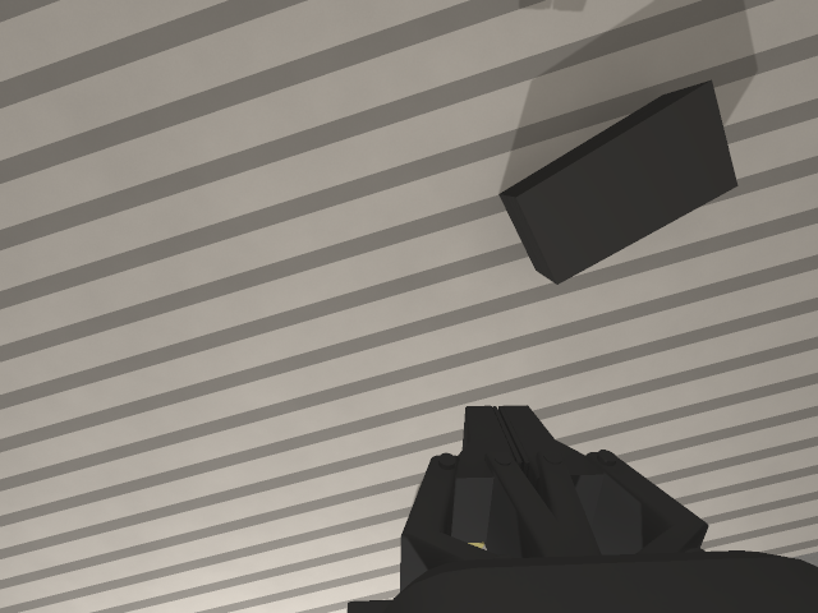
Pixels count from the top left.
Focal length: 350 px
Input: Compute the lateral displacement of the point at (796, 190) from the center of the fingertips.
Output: 18.0 cm to the right
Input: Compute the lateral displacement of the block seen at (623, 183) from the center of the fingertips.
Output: 6.7 cm to the right
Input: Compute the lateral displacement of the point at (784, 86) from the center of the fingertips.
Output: 15.5 cm to the right
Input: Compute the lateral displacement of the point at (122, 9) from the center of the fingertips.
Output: 14.9 cm to the left
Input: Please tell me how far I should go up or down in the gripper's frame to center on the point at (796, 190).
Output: 8.0 cm up
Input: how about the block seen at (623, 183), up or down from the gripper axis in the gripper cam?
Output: Up
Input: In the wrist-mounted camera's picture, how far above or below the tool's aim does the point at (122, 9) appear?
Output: 15.4 cm up
